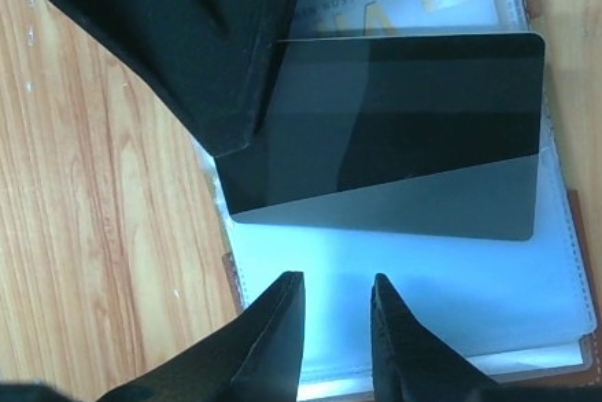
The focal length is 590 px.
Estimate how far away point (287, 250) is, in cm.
16.9
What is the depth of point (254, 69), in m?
0.133
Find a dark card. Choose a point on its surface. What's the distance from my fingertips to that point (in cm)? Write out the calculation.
Where the fingertips would meet: at (333, 287), depth ≈ 14.9 cm
Dark card: at (398, 132), depth ≈ 14.8 cm
Forward = object depth - fingertip depth = 14.8 - 14.9 = -0.1 cm
Right of the fingertips ≈ 1.6 cm
Down from the fingertips ≈ -3.9 cm
Total distance = √(forward² + right² + down²) = √((-0.1)² + 1.6² + (-3.9)²) = 4.2 cm
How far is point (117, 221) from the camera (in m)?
0.196
